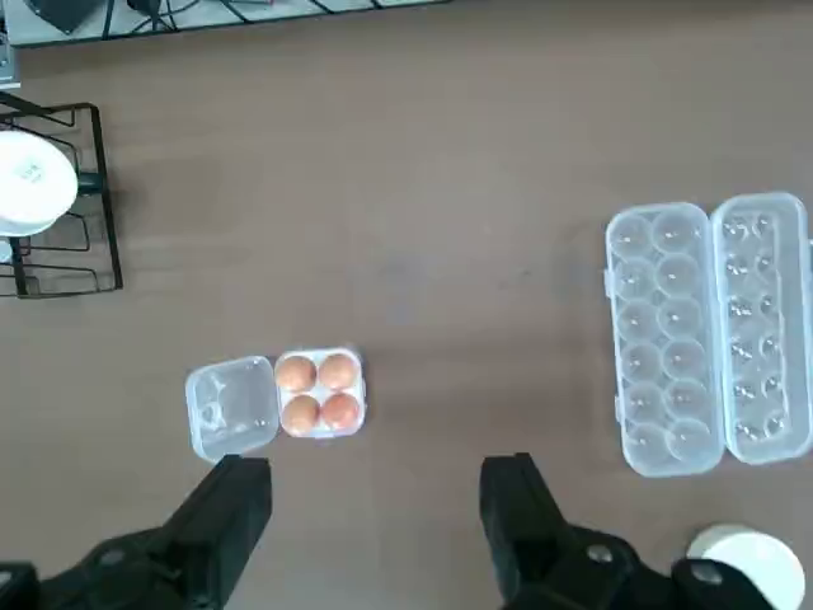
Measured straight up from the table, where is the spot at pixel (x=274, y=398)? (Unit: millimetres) 30 millimetres.
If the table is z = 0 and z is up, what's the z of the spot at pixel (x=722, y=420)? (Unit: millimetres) 28 millimetres.
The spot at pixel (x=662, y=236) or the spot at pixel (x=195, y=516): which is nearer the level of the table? The spot at pixel (x=662, y=236).
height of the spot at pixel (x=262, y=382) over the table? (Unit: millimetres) 32 millimetres.
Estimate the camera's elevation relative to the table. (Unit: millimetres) 591 millimetres.
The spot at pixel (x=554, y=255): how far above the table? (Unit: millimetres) 0 millimetres.
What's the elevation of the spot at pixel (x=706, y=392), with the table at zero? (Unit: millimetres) 23 millimetres.
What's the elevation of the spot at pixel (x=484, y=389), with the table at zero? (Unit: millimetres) 0 millimetres.
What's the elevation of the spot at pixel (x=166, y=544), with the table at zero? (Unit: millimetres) 506 millimetres.
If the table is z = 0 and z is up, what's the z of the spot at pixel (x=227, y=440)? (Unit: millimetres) 76 millimetres.
